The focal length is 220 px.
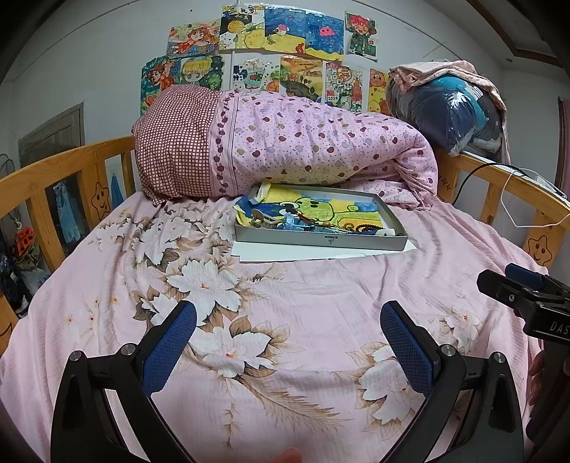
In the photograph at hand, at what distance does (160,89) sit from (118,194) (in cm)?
68.3

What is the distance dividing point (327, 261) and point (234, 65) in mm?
1180

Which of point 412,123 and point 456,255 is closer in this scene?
point 456,255

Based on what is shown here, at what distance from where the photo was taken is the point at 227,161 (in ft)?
1.67

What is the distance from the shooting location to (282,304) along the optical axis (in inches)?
10.89

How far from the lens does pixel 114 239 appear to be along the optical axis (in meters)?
0.33

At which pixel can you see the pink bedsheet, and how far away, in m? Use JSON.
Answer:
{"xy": [321, 303], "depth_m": 0.283}

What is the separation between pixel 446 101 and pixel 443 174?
270 millimetres

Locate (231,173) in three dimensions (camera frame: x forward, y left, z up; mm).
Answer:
(528, 138, 171)

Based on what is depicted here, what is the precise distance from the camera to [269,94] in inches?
23.84

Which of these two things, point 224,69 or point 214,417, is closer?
point 214,417

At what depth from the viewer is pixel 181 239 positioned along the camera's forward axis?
403 mm

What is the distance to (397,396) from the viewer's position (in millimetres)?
157

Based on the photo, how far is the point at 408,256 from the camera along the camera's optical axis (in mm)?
384

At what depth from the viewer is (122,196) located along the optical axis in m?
1.08

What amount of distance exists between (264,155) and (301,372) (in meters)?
0.48

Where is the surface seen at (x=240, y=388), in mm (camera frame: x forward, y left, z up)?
(168, 43, -139)

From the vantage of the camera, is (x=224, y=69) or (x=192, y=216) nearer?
(x=192, y=216)
